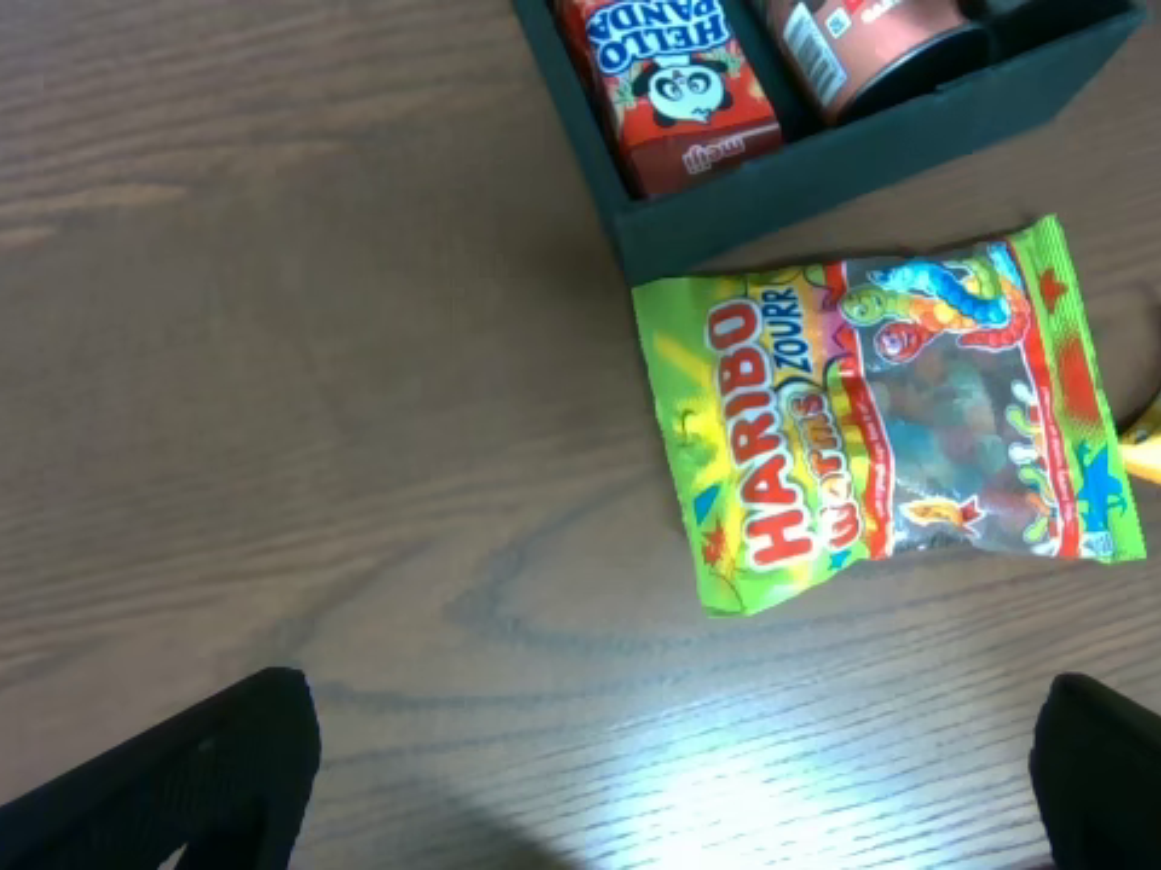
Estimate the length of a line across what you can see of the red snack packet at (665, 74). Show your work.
Real span ≈ 5.4 cm
Edge pixels: (608, 100), (736, 43)
Span in pixels = sqrt((736 - 608)^2 + (100 - 43)^2) = 140 px
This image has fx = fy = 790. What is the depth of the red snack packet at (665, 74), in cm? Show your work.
Depth = focal length * real span / span in pixels = 790 * 5.4 / 140 = 30.5 cm
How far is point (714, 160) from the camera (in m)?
0.291
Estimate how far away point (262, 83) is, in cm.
35.6
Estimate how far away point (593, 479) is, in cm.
33.2
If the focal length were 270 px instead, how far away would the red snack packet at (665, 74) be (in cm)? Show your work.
Depth = focal length * real span / span in pixels = 270 * 5.4 / 140 = 10.4 cm
